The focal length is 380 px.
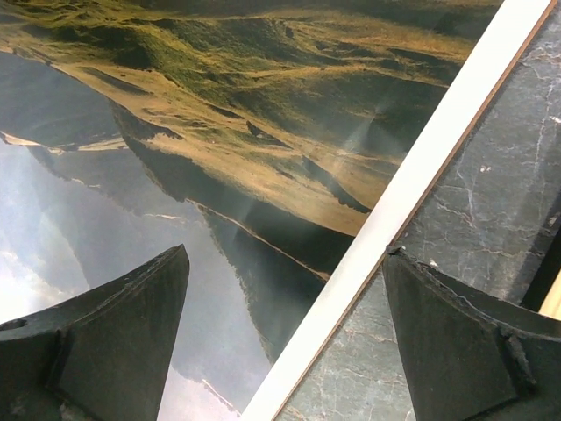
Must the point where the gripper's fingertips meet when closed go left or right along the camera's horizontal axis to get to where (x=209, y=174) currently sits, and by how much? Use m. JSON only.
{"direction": "left", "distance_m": 0.037}

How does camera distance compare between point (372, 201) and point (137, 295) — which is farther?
point (372, 201)

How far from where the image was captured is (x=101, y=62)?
0.697ft

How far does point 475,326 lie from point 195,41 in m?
0.18

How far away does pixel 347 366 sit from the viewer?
0.571 feet

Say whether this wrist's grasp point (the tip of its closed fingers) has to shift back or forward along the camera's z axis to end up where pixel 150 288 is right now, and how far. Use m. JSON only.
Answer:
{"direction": "back", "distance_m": 0.040}

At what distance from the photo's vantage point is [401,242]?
6.29 inches

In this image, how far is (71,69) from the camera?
22.1cm

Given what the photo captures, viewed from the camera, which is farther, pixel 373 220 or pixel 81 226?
pixel 81 226

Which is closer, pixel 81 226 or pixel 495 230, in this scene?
pixel 495 230

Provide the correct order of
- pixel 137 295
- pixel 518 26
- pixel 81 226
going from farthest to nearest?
pixel 81 226 > pixel 518 26 > pixel 137 295

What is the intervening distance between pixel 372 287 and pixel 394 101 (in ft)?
0.26

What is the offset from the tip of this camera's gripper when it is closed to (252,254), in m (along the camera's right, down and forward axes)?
(-0.015, 0.005, 0.038)

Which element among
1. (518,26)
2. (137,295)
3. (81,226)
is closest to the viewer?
(137,295)

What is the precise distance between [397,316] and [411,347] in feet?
0.05

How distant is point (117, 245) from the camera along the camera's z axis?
220mm

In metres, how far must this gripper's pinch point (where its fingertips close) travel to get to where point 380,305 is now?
0.05

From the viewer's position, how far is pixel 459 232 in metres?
0.15

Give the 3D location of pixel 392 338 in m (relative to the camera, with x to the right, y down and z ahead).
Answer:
(0.049, 0.056, 0.165)

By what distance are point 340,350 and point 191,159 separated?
11.9 cm

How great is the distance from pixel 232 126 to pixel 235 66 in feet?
0.09

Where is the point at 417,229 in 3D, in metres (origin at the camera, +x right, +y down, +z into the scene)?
(0.057, 0.008, 0.157)

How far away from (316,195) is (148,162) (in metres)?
0.10

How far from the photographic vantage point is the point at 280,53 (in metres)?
0.17

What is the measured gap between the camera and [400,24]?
15.2 centimetres

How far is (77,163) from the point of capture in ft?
0.74

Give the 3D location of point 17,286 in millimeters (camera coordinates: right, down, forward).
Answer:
(-180, 52, 260)
